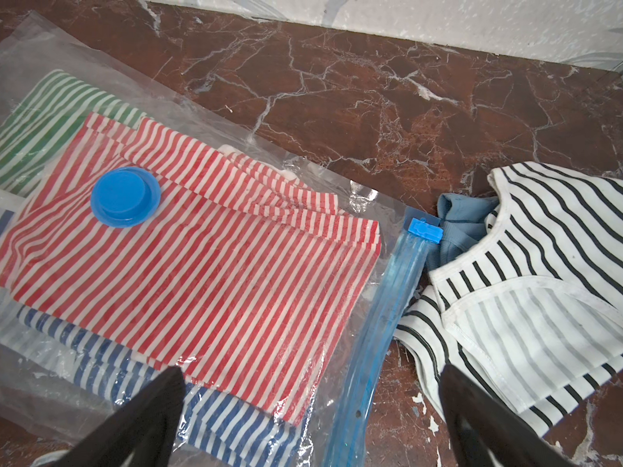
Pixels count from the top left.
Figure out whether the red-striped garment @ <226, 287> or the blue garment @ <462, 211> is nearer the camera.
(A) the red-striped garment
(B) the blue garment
A
